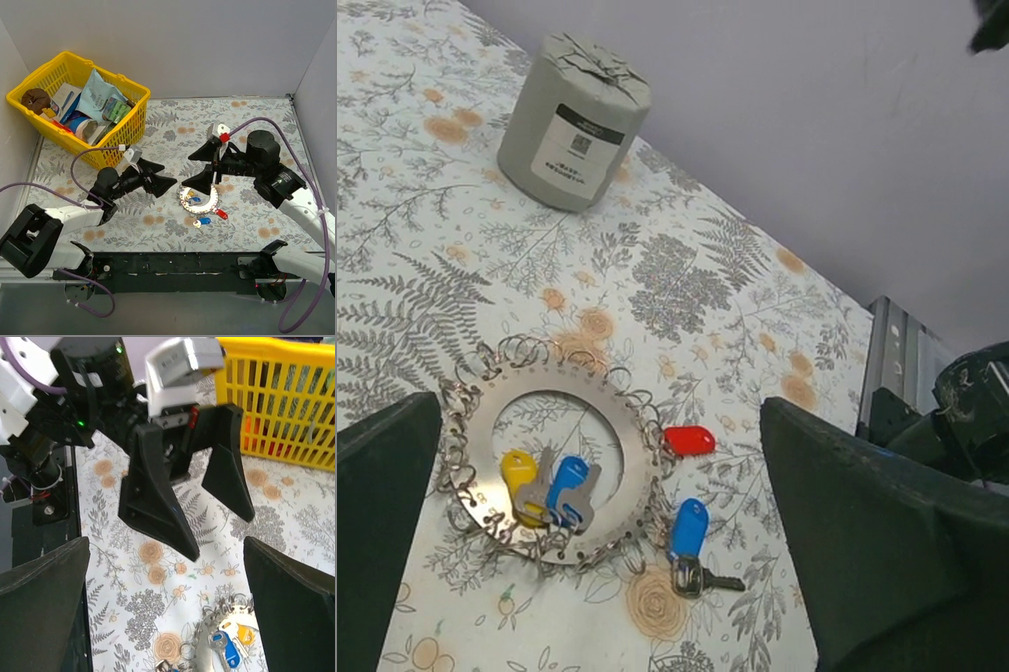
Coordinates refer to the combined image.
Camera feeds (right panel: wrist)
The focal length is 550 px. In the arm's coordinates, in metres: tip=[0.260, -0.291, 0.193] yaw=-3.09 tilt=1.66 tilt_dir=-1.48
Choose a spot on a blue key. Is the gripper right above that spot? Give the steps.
Blue key: pixel (570, 484)
Going straight down, the gripper lands at: (441, 613)
Gap right in the image ≈ 0.059 m
Gap up in the image ≈ 0.080 m
Image right, in the arm's axes = (cos(yaw), sin(yaw)) = (cos(-3.09), sin(-3.09)) = (-0.999, -0.052)
Image up, in the arm's axes = (-sin(yaw), cos(yaw)) = (0.052, -0.999)
Move = gap right × image right + gap up × image up = 0.059 × (-0.999, -0.052) + 0.080 × (0.052, -0.999) = (-0.055, -0.083) m
Goal = tip + move = (0.260, -0.291) + (-0.055, -0.083) = (0.205, -0.374) m
Length of the move = √((-0.055)² + (-0.083)²) = 0.100 m
Lined up (within 0.02 m)? 0.100 ≥ 0.02, so no
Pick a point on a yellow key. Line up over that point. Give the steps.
Yellow key: pixel (517, 473)
Going straight down, the gripper lands at: (441, 613)
Gap right in the image ≈ 0.026 m
Gap up in the image ≈ 0.080 m
Image right, in the arm's axes = (cos(yaw), sin(yaw)) = (cos(-3.09), sin(-3.09)) = (-0.999, -0.052)
Image up, in the arm's axes = (-sin(yaw), cos(yaw)) = (0.052, -0.999)
Move = gap right × image right + gap up × image up = 0.026 × (-0.999, -0.052) + 0.080 × (0.052, -0.999) = (-0.022, -0.081) m
Goal = tip + move = (0.260, -0.291) + (-0.022, -0.081) = (0.238, -0.372) m
Length of the move = √((-0.022)² + (-0.081)²) = 0.084 m
Already lined up (within 0.02 m)? 0.084 ≥ 0.02, so no
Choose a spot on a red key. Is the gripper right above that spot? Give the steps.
Red key: pixel (688, 440)
Going straight down, the gripper lands at: (441, 613)
Gap right in the image ≈ 0.147 m
Gap up in the image ≈ 0.138 m
Image right, in the arm's axes = (cos(yaw), sin(yaw)) = (cos(-3.09), sin(-3.09)) = (-0.999, -0.052)
Image up, in the arm's axes = (-sin(yaw), cos(yaw)) = (0.052, -0.999)
Move = gap right × image right + gap up × image up = 0.147 × (-0.999, -0.052) + 0.138 × (0.052, -0.999) = (-0.140, -0.146) m
Goal = tip + move = (0.260, -0.291) + (-0.140, -0.146) = (0.120, -0.437) m
Length of the move = √((-0.140)² + (-0.146)²) = 0.202 m
Lined up (within 0.02 m)? 0.202 ≥ 0.02, so no
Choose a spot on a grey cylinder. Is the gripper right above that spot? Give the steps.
Grey cylinder: pixel (575, 123)
Going straight down, the gripper lands at: (441, 613)
Gap right in the image ≈ 0.010 m
Gap up in the image ≈ 0.347 m
Image right, in the arm's axes = (cos(yaw), sin(yaw)) = (cos(-3.09), sin(-3.09)) = (-0.999, -0.052)
Image up, in the arm's axes = (-sin(yaw), cos(yaw)) = (0.052, -0.999)
Move = gap right × image right + gap up × image up = 0.010 × (-0.999, -0.052) + 0.347 × (0.052, -0.999) = (0.008, -0.347) m
Goal = tip + move = (0.260, -0.291) + (0.008, -0.347) = (0.268, -0.638) m
Length of the move = √(0.008² + (-0.347)²) = 0.347 m
Lined up (within 0.02 m)? 0.347 ≥ 0.02, so no
